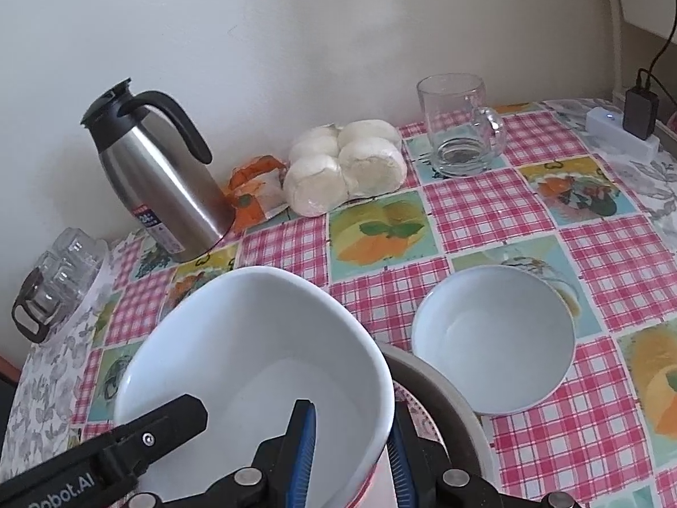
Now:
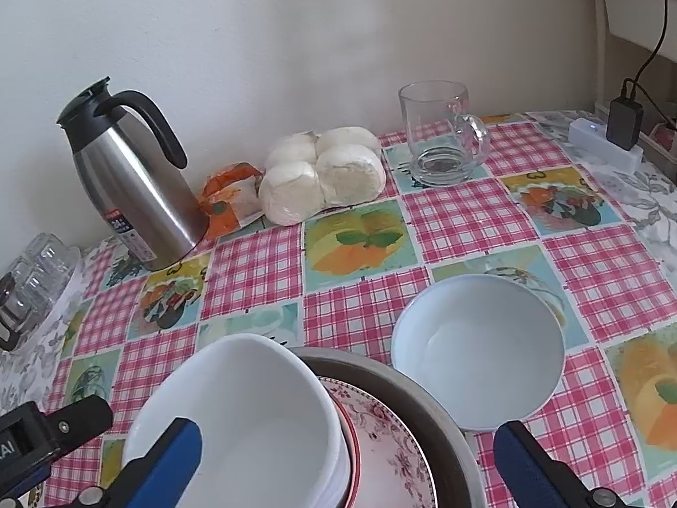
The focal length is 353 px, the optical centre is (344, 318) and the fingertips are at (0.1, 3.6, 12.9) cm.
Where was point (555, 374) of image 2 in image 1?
[565, 361]
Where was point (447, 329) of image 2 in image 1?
[465, 318]
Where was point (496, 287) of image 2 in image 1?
[511, 277]
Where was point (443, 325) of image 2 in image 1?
[460, 314]
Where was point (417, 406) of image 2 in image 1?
[435, 390]
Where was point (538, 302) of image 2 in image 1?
[550, 292]
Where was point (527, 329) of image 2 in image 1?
[540, 318]
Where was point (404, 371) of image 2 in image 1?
[424, 357]
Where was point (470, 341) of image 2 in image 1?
[486, 330]
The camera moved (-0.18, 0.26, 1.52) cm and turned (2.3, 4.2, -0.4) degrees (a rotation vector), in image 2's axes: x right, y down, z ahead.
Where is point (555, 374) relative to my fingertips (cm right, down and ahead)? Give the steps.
In image 1: (565, 361)
Lens distortion: too large to triangulate
Depth ≈ 18.6 cm
Right of the camera ≈ 12.9 cm
Down from the camera ≈ 3.4 cm
Offset = (right, down, depth) - fingertips = (12.9, 3.4, 18.6) - (0.1, 3.6, 12.9) = (12.8, -0.2, 5.7) cm
Would the fingertips close on that exact spot? no
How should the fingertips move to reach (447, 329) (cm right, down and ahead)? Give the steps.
In image 1: (465, 318)
Lens distortion: too large to triangulate
Depth ≈ 24.7 cm
Right of the camera ≈ 7.5 cm
Down from the camera ≈ 0.8 cm
Offset = (right, down, depth) - fingertips = (7.5, 0.8, 24.7) - (0.1, 3.6, 12.9) = (7.4, -2.8, 11.8) cm
Would the fingertips close on that exact spot? no
